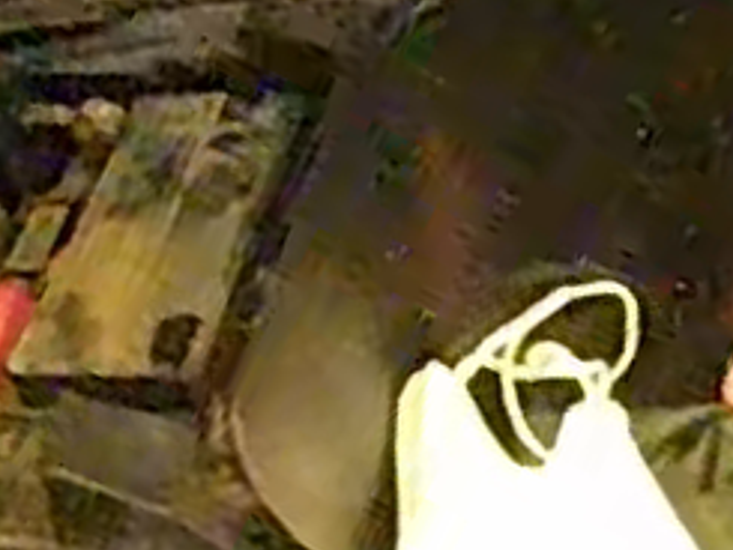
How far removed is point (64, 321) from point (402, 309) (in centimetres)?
13.9

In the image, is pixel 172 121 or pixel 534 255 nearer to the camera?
pixel 172 121

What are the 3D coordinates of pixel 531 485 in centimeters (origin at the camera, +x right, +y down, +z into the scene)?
(4.8, 6.3, 55.6)

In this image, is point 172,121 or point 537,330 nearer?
point 172,121

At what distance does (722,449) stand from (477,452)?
8.6 centimetres

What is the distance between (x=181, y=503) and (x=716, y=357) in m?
0.263

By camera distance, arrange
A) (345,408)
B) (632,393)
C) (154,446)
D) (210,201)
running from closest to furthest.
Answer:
(154,446)
(210,201)
(345,408)
(632,393)

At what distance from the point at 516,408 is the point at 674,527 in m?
0.059

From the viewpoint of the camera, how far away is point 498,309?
1.869ft

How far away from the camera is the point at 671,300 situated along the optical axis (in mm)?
592

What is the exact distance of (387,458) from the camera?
1.765 feet

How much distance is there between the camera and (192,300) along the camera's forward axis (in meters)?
0.436

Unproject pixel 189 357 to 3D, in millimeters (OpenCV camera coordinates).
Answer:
(-41, 19, 421)

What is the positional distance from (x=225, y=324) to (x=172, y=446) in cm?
4.1

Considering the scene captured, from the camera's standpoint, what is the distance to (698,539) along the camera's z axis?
22.59 inches

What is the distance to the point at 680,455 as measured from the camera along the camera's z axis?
589mm

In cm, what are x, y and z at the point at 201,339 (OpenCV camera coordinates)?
(-3.9, 1.5, 42.5)

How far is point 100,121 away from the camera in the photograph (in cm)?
49.4

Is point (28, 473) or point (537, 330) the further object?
point (537, 330)

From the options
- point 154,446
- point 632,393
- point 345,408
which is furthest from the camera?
point 632,393

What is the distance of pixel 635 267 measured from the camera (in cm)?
58.9

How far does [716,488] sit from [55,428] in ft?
0.819

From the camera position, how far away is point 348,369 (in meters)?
0.535
